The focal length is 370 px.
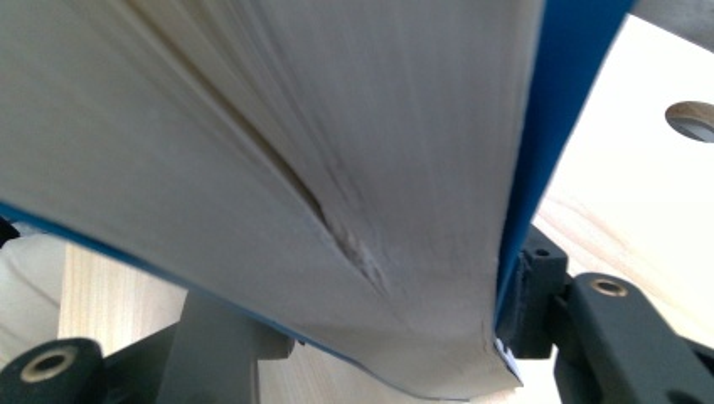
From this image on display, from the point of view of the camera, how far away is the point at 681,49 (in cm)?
34.7

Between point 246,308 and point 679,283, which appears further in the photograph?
point 679,283

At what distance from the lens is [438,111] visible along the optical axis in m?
0.044

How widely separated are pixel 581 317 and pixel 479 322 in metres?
0.023

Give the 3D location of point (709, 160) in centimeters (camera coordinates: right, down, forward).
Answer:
(26.2, -3.0, 27.0)

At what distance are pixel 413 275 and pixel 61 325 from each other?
1.001 feet

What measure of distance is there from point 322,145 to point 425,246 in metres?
0.026

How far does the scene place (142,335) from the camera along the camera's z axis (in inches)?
9.78

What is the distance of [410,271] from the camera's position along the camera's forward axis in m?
0.064

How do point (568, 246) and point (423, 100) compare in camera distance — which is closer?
point (423, 100)

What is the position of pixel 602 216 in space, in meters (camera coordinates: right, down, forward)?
(0.172, 0.010, 0.255)

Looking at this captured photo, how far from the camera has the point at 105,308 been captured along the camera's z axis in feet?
0.865

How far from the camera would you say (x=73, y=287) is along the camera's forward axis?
0.910 ft

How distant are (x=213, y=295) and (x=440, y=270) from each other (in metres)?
0.040

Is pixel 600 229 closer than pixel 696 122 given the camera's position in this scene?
Yes

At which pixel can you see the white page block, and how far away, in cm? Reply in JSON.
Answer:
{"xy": [253, 169], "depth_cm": 4.7}

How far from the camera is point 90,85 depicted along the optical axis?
3.8 cm

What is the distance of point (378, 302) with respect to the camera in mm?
69
